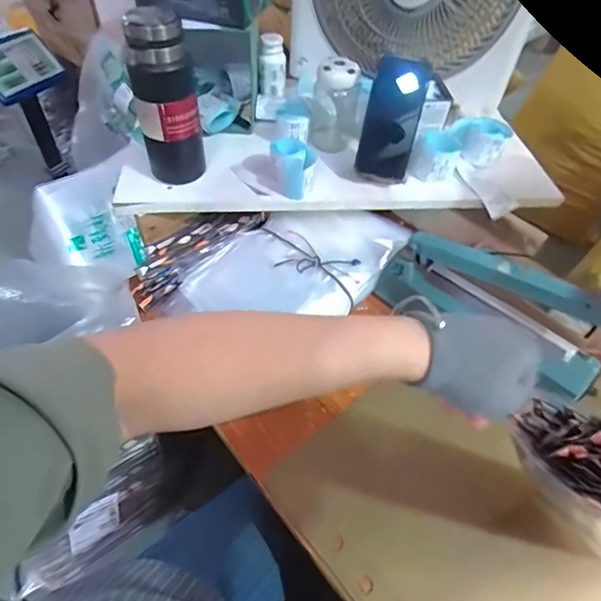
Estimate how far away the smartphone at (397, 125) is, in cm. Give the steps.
Edge pixels: (408, 59), (376, 180)
Real size across the view ≈ 18.5 cm
Size in pixels = √((408 - 376)² + (180 - 59)²) = 125 px
Focal length ≈ 430 px
Distance from the camera = focal length · real size / size in pixels = 430 · 18.5 / 125 = 63.6 cm
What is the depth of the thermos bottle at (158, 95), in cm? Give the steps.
Edge pixels: (146, 5), (184, 184)
Real size across the view ≈ 25.6 cm
Size in pixels = √((184 - 146)² + (184 - 5)²) = 183 px
Distance from the camera = focal length · real size / size in pixels = 430 · 25.6 / 183 = 60.2 cm
